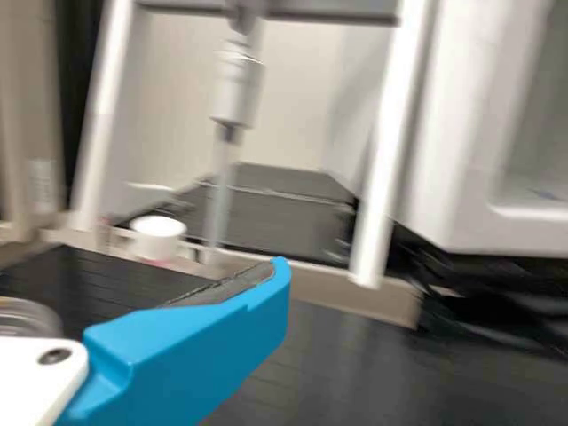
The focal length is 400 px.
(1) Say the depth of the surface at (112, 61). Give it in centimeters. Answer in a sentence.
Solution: The distance from the camera to the surface at (112, 61) is 37.5 cm.
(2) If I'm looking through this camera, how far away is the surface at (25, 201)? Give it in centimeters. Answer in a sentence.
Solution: From the lens, the surface at (25, 201) is about 35.1 cm away.
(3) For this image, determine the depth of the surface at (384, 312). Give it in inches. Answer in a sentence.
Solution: From the lens, the surface at (384, 312) is about 13.7 in away.
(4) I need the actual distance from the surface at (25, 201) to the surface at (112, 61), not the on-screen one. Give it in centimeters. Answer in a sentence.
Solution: The distance from the surface at (25, 201) to the surface at (112, 61) is 14.9 cm.
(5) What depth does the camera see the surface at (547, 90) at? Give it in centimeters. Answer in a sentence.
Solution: The distance from the camera to the surface at (547, 90) is 53.2 cm.
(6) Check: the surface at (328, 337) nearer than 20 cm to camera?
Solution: no
